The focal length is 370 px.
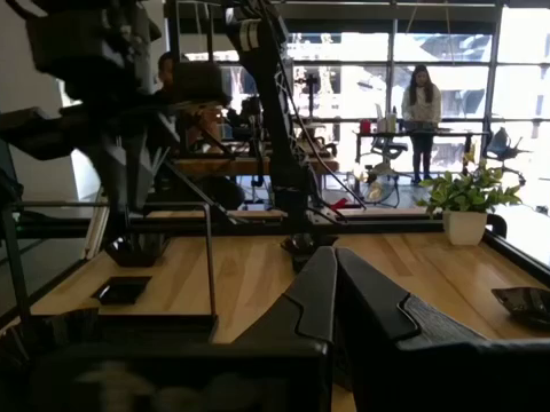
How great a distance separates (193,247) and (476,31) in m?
4.65

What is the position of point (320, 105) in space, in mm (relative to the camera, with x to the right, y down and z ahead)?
(542, -1185, 4372)

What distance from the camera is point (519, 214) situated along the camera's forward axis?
3.77 meters

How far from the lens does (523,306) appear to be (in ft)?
1.42

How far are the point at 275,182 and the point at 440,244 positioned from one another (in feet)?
1.12

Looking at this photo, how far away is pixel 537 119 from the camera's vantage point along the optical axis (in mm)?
4048

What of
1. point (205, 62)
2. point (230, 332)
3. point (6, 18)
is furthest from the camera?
point (6, 18)

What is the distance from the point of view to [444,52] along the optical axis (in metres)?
4.15

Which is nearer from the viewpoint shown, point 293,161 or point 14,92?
point 293,161

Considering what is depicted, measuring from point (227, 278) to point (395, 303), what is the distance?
1.740 feet

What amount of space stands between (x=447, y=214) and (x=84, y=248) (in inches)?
26.35

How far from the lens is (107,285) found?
0.56 m

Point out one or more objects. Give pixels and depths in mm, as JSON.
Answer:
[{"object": "person", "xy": [419, 103], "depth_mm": 4013}]

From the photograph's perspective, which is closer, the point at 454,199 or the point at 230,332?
the point at 230,332

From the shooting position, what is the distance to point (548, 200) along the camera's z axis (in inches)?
144.74

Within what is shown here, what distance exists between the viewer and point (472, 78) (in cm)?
416.0

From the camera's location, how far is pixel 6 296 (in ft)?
7.89

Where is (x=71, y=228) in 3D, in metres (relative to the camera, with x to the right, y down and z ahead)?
(-0.414, 0.046, 0.797)
